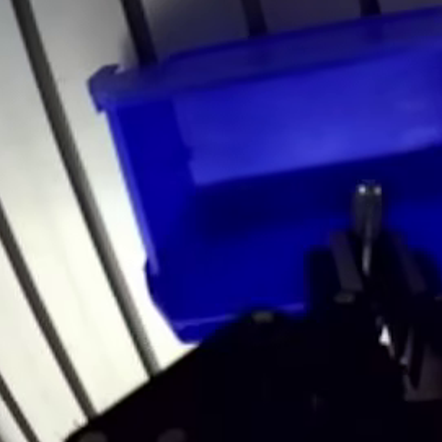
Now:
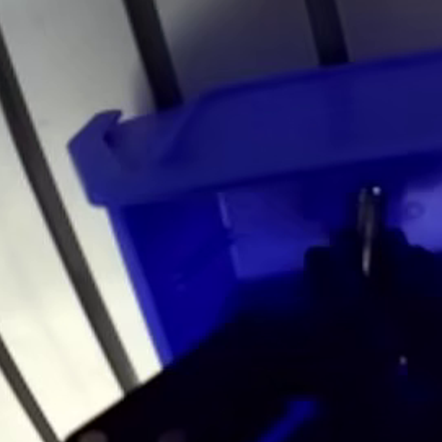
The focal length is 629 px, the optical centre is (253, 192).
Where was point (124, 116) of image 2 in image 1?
[119, 69]
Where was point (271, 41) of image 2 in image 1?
[216, 20]
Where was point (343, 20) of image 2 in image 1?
[263, 5]
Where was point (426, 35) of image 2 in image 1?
[319, 14]
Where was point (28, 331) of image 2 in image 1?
[40, 238]
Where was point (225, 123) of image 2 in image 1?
[186, 66]
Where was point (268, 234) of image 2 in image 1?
[215, 152]
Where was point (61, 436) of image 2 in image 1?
[60, 330]
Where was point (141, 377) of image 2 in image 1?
[124, 272]
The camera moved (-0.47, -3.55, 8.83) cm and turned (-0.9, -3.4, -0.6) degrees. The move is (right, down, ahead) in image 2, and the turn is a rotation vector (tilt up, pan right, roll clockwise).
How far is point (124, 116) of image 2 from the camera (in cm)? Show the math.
Same point in image 1: (119, 69)
Lens distortion: too large to triangulate
Depth ≈ 18.7 cm
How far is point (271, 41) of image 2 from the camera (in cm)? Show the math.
Same point in image 1: (216, 20)
Lens distortion: too large to triangulate
Depth ≈ 17.5 cm
